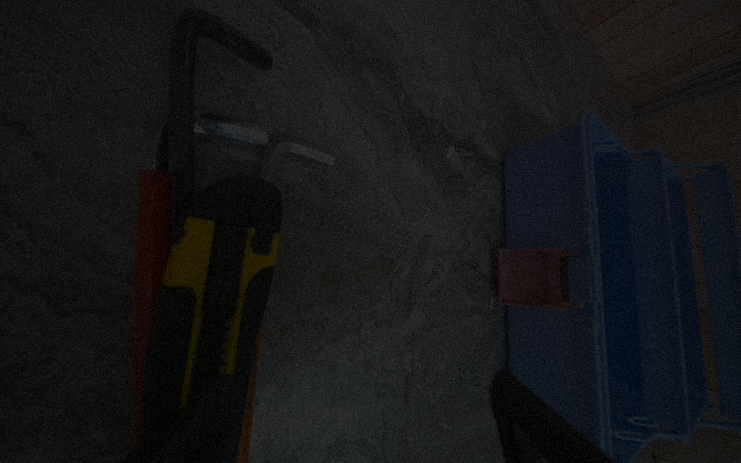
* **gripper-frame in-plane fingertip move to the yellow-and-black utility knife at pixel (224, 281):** left 5.2 cm; up 2.9 cm
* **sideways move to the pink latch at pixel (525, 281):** right 14.5 cm
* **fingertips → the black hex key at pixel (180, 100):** 12.9 cm
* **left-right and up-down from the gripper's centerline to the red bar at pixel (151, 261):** left 8.4 cm; up 3.4 cm
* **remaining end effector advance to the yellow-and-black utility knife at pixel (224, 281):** 2.2 cm
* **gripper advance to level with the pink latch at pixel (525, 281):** 12.6 cm
